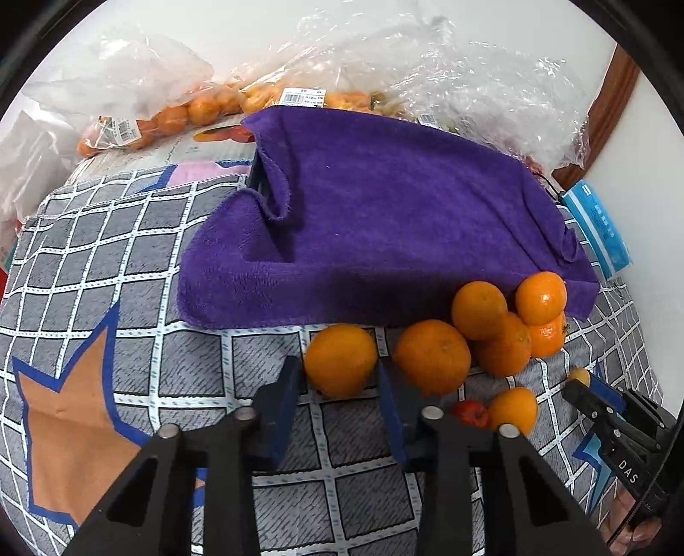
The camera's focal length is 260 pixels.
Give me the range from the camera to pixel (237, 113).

26.4 cm.

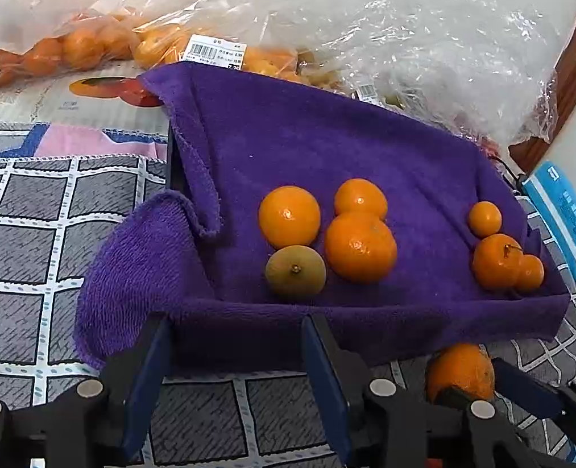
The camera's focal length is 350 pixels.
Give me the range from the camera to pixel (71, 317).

12.0 cm.

